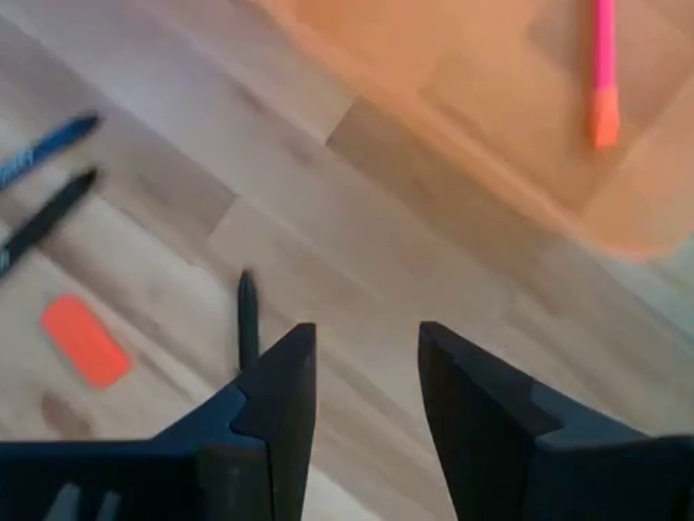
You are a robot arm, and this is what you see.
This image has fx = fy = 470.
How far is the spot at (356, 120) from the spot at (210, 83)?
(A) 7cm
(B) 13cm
(A)

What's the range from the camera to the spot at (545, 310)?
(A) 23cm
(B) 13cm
(A)

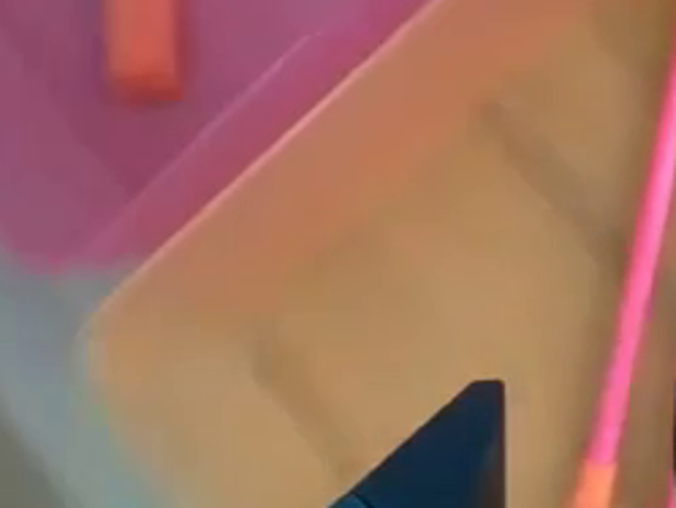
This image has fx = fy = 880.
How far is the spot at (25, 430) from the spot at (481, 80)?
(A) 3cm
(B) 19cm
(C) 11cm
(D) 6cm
(B)

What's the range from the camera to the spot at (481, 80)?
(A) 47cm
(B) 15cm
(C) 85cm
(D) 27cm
(D)

